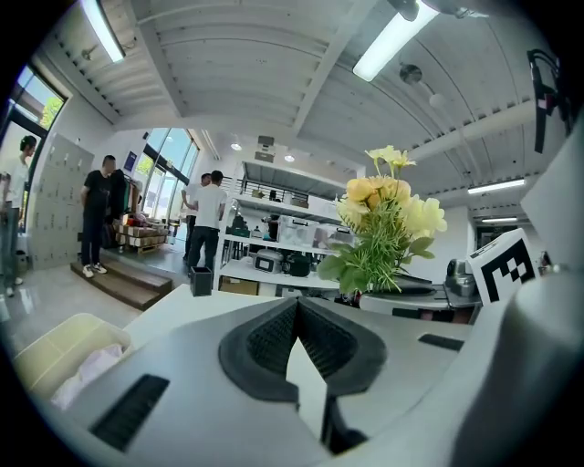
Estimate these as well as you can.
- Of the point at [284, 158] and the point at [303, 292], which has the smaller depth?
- the point at [303, 292]
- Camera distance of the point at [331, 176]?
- 22.5 feet
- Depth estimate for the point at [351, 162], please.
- 7.2 feet
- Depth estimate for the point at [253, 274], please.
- 4.5 feet
